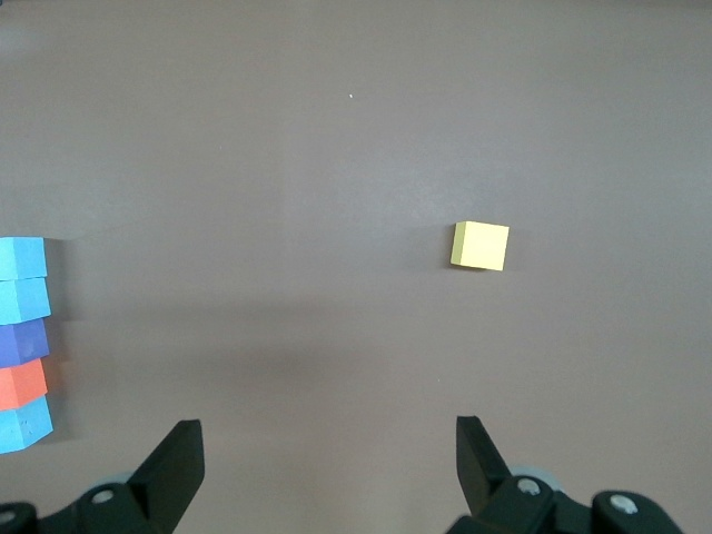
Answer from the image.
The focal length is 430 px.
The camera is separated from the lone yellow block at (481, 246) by 59.2 centimeters.
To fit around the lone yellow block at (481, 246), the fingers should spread 7.3 centimeters.
